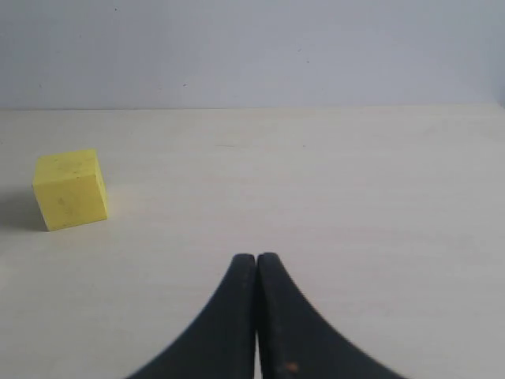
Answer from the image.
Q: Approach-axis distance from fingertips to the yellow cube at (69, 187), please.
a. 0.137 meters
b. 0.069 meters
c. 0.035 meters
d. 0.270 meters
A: d
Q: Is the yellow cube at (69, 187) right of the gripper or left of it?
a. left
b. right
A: a
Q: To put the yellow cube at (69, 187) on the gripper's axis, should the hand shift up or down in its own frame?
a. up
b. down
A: b
